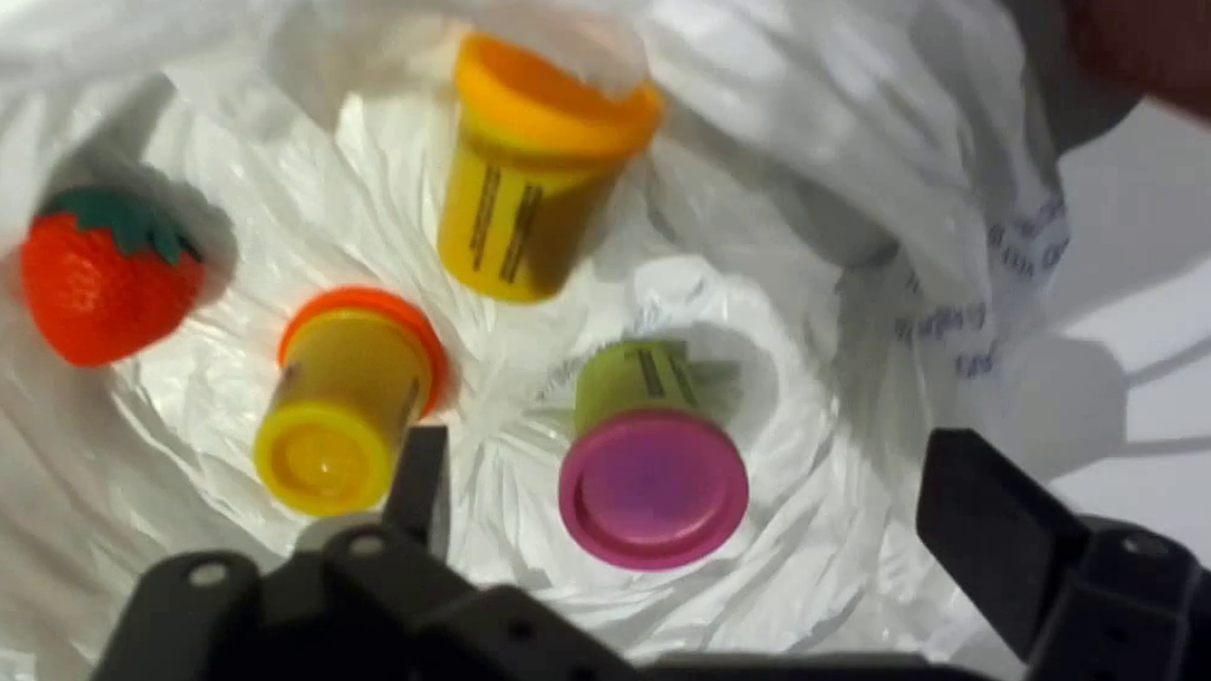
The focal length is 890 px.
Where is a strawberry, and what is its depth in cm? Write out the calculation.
Position in the image: (108, 290)
Opposite edges: (30, 316), (177, 224)
Apparent span = sqrt((177 - 30)^2 + (316 - 224)^2) = 173 px
True span: about 4.5 cm
Distance = focal length * true span / apparent span = 890 * 4.5 / 173 = 23.2 cm
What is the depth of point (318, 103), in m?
0.199
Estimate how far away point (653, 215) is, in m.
0.244
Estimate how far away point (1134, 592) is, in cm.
10.3
